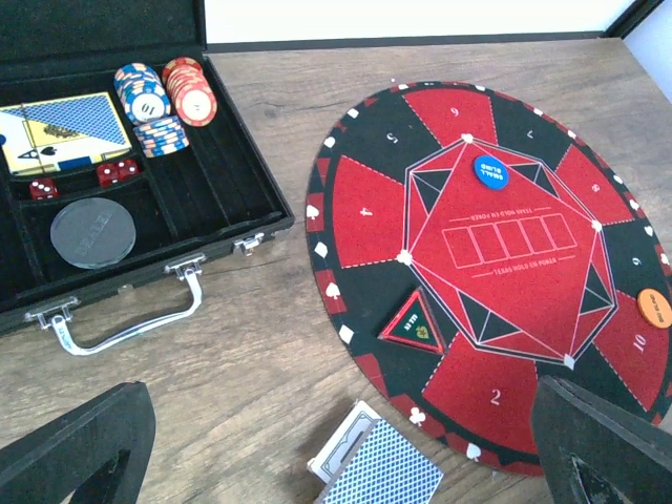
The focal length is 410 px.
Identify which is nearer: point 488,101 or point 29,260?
point 29,260

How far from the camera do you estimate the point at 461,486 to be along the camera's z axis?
13.66 inches

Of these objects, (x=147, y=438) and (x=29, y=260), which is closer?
(x=147, y=438)

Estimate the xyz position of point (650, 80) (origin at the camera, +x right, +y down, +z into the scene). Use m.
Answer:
(0.564, -0.318, 0.739)

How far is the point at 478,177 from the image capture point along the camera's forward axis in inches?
19.72

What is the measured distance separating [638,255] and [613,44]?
0.465 m

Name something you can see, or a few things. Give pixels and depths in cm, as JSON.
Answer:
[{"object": "black case", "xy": [226, 194], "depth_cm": 38.4}, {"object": "grey disc", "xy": [92, 233], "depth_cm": 32.8}]

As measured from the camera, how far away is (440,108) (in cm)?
53.4

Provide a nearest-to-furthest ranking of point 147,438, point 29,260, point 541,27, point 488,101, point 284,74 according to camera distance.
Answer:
point 147,438 < point 29,260 < point 284,74 < point 488,101 < point 541,27

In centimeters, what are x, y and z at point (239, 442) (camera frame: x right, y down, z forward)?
(-7.6, 14.2, 31.1)

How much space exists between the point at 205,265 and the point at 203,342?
6.9 cm

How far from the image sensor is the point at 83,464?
7.1cm

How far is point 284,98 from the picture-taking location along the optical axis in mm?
466

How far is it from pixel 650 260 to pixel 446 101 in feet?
1.114

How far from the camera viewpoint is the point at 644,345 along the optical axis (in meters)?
0.470

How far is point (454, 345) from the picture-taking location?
1.303 ft

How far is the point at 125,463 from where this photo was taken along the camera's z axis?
0.084 meters

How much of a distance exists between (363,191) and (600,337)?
31.0cm
